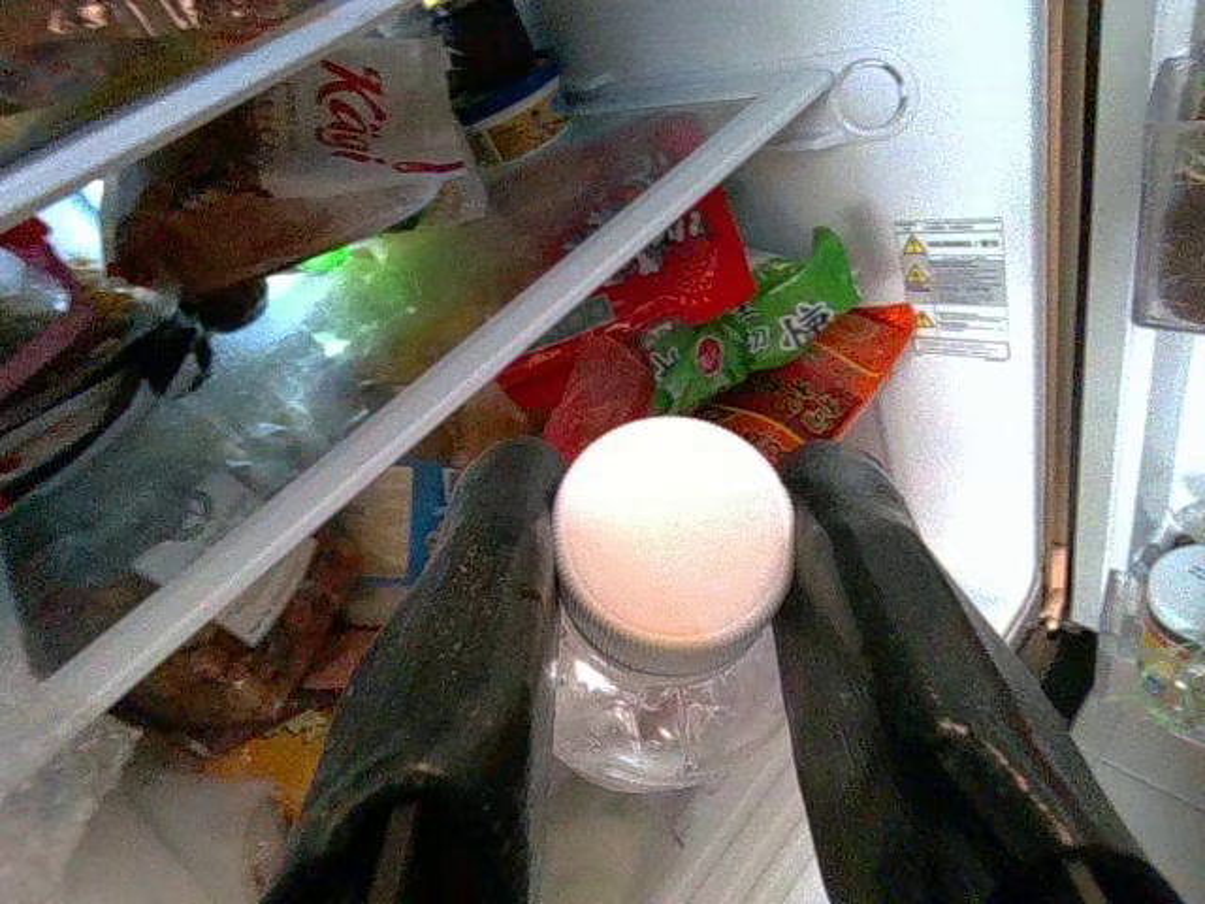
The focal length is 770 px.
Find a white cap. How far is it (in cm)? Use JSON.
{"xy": [671, 516], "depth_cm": 8.5}
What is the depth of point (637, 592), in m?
0.081
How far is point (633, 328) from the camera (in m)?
0.474
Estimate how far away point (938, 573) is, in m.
0.071
